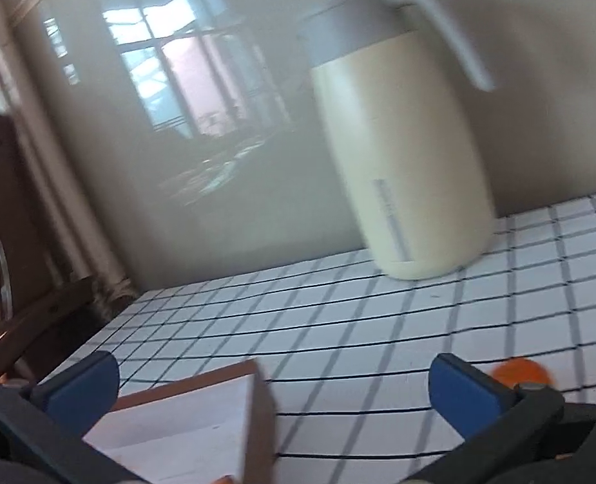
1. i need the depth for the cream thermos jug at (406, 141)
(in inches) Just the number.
15.5
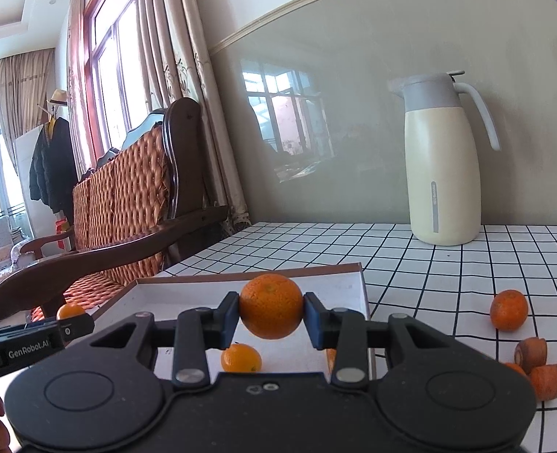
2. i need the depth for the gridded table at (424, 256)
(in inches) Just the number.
14.5
